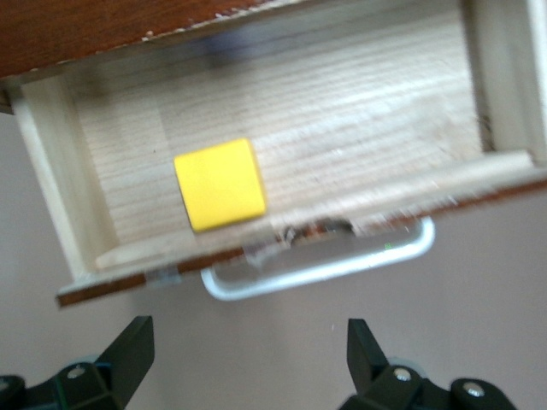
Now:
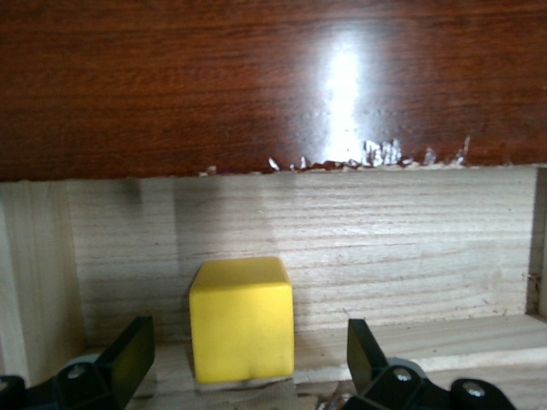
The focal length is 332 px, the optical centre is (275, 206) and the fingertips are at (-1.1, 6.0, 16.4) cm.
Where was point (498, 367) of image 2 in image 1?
[444, 184]
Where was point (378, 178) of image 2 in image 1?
[316, 58]
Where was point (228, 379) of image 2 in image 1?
[216, 222]
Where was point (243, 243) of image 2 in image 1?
[220, 137]
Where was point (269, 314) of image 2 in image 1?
[235, 166]
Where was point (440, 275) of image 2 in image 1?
[394, 132]
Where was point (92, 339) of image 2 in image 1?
[123, 237]
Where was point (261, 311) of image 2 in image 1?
[228, 164]
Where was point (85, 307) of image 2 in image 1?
[112, 213]
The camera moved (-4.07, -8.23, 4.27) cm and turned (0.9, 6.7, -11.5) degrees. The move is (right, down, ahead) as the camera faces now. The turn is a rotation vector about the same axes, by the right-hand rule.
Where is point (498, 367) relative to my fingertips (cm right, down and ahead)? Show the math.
Same point in image 1: (444, 184)
Lens distortion: small
Corrected for the turn = (444, 184) rotated by (-0.9, -6.7, 11.5) degrees = (398, 219)
Parallax in y = 219 - 367 = -148 px
Pixels from centre = 219 - 206 = 13 px
Depth = (focal length * move down - pixels from centre * move ahead) / parallax = (332 * (-8.23) - 13 * 4.27) / (-148) = (-2732.36 - 55.51) / (-148) = -2787.87 / (-148) = 18.8 cm
Right of the camera: about 12.8 cm
Down from the camera: about 9.3 cm
From the fingertips = (right, down, depth) - fingertips = (12.8, 9.3, 18.8) - (-1.1, 6.0, 16.4) = (13.9, 3.3, 2.4) cm
Between the fingers? no
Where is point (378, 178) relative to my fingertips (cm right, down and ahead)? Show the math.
Same point in image 1: (316, 58)
Lens distortion: small
Corrected for the turn = (316, 58) rotated by (-0.9, -6.7, 11.5) degrees = (305, 73)
Parallax in y = 73 - 178 = -105 px
Pixels from centre = 73 - 206 = -133 px
Depth = (focal length * move down - pixels from centre * move ahead) / parallax = (332 * (-8.23) - (-133) * 4.27) / (-105) = (-2732.36 - (-567.91)) / (-105) = -2164.45 / (-105) = 20.6 cm
Right of the camera = (x - centre x) * depth / focal length = (378 - 275) * 20.6 / 332 = 6.4 cm
Down from the camera = (y - centre y) * depth / focal length = (178 - 206) * 20.6 / 332 = -1.7 cm
From the fingertips = (right, down, depth) - fingertips = (6.4, -1.7, 20.6) - (-1.1, 6.0, 16.4) = (7.5, -7.7, 4.2) cm
Between the fingers? no
